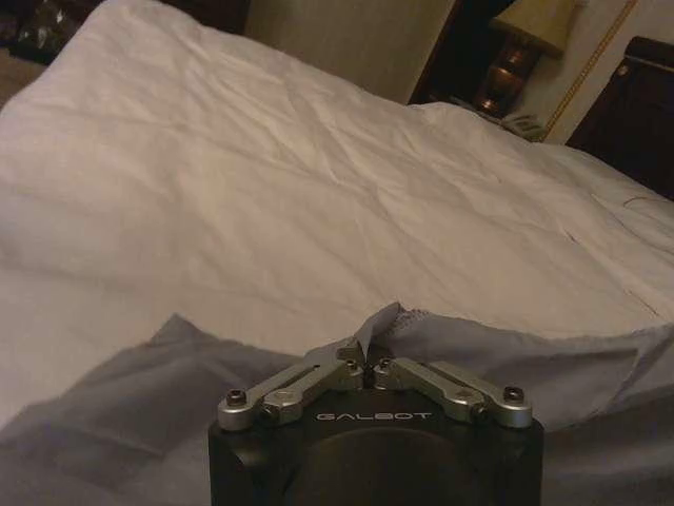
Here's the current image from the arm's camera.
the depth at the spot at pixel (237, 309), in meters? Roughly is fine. 0.36 meters, roughly.
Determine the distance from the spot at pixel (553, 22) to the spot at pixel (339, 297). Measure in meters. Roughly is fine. Best guess: 2.40 meters.
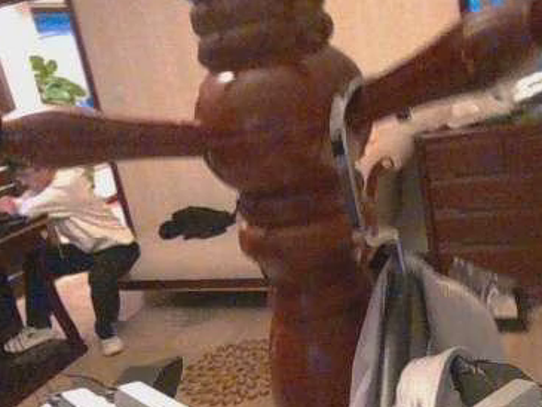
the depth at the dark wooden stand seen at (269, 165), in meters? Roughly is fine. 0.27 meters, roughly.
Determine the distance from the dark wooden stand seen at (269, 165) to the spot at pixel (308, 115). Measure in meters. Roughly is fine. Best guess: 0.03 meters.
